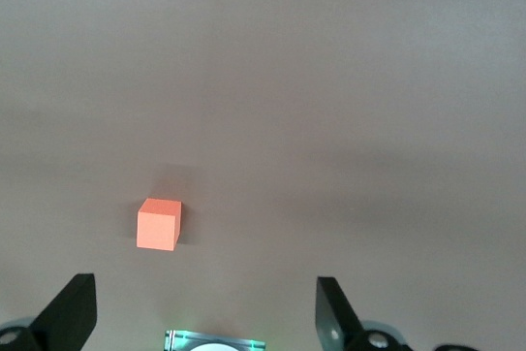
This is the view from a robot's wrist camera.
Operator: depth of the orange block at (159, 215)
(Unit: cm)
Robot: 59.1 centimetres
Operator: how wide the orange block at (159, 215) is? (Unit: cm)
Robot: 6.6 centimetres
